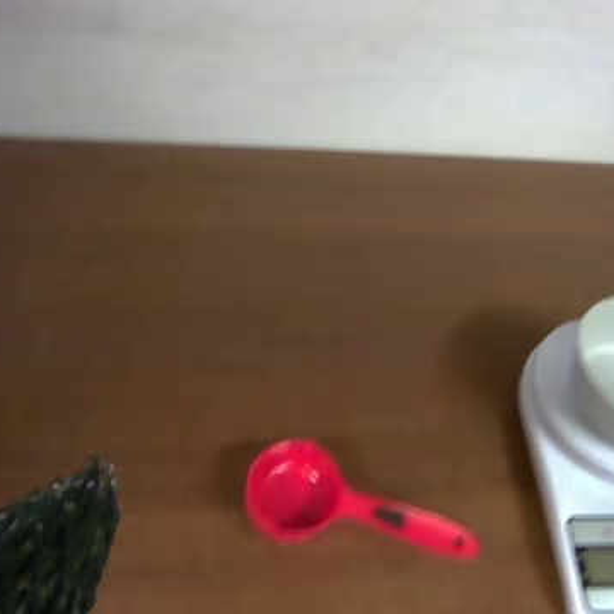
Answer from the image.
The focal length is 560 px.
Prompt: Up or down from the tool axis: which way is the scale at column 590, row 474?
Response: down

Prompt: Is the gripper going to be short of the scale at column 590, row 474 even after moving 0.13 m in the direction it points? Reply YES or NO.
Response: YES

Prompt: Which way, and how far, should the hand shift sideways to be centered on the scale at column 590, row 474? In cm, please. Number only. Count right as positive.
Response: 14.0

